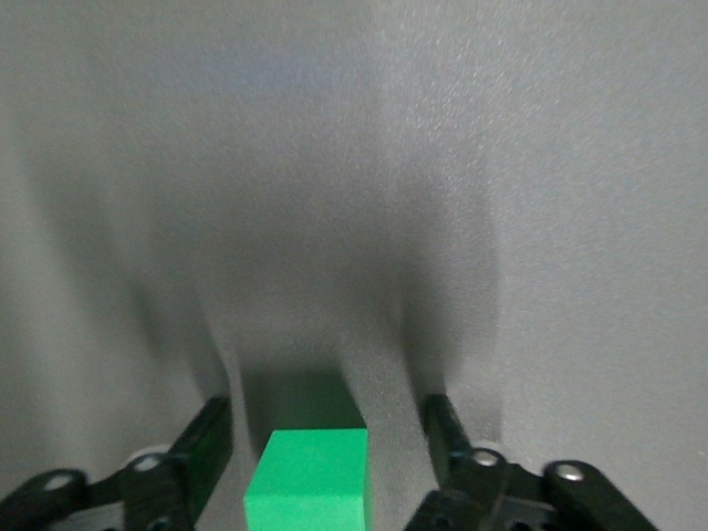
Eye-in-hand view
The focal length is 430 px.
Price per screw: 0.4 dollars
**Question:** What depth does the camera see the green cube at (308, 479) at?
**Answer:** Relative to the camera, the green cube at (308, 479) sits at a depth of 0.13 metres.

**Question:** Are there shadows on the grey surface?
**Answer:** Yes, several soft shadows fall across the grey surface.

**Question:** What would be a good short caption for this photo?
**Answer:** Block between two gripper fingers

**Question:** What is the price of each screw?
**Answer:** Each screw costs 0.4 dollars.

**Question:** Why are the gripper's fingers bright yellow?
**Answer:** The gripper's fingers are actually black, not bright yellow.

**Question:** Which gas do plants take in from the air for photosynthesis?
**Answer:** Plants take in carbon dioxide for photosynthesis.

